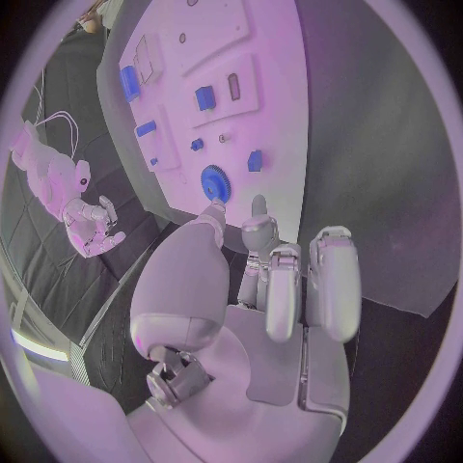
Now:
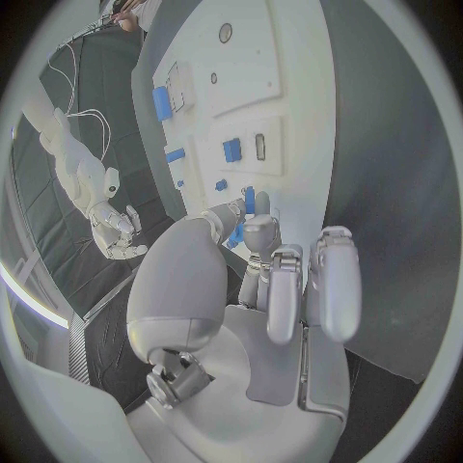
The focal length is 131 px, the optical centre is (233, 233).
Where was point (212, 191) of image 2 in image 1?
[188, 154]
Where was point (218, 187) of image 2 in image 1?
[194, 146]
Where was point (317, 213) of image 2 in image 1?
[300, 139]
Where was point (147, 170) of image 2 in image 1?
[119, 170]
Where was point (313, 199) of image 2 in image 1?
[294, 125]
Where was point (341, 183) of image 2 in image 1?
[319, 104]
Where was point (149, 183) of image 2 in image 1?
[123, 184]
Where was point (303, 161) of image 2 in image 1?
[278, 90]
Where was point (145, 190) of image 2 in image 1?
[120, 192]
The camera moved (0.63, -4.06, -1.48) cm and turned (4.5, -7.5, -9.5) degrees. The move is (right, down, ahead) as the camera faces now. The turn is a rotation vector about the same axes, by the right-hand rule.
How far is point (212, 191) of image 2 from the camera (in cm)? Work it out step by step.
Same point in image 1: (188, 154)
Lens distortion: too large to triangulate
Estimated depth ≈ 25.7 cm
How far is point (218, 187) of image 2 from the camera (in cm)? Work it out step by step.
Same point in image 1: (194, 146)
Lens distortion: too large to triangulate
Estimated depth ≈ 21.3 cm
